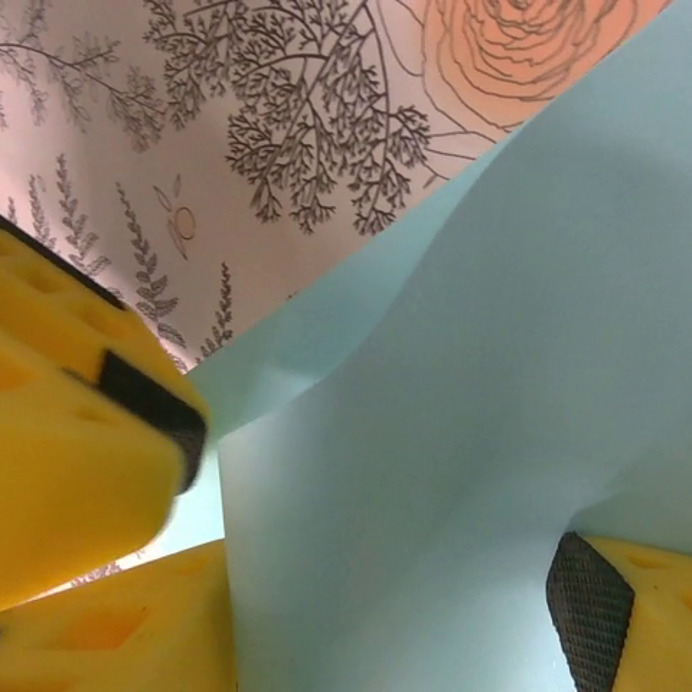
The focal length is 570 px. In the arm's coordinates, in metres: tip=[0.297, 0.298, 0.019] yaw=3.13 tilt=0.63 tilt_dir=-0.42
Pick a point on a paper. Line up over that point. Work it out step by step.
Paper: at (627, 330)
Where the gripper would land: (443, 538)
Offset right in the image ≈ 0.030 m
Offset up in the image ≈ 0.039 m
Image right, in the arm's axes = (cos(yaw), sin(yaw)) = (cos(3.13), sin(3.13)) = (-1.000, 0.012)
Image up, in the arm's axes = (-sin(yaw), cos(yaw)) = (-0.012, -1.000)
Move = offset right × image right + offset up × image up = 0.030 × (-1.000, 0.012) + 0.039 × (-0.012, -1.000) = (-0.030, -0.039) m
Goal = tip + move = (0.297, 0.298) + (-0.030, -0.039) = (0.267, 0.259) m
Distance to move = √((-0.030)² + (-0.039)²) = 0.049 m
Lined up before moving (within 0.02 m)? 0.049 ≥ 0.02, so no
